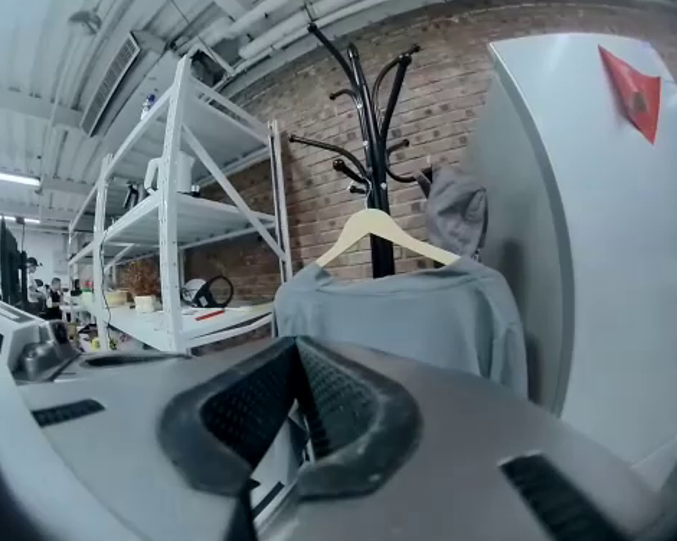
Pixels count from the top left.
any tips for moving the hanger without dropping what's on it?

Grip it firmly near the middle, keep it level and move slowly so the garment doesn't slip off.

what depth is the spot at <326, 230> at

41.7 inches

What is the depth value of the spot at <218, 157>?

40.8 inches

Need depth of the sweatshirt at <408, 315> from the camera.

14.3 inches

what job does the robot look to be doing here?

It looks like it's handling a garment on a hanger, probably hanging it up or taking it down.

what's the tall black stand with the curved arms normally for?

It's a coat rack, used for hanging up coats, hats and other clothes.

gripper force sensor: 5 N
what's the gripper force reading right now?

5 N

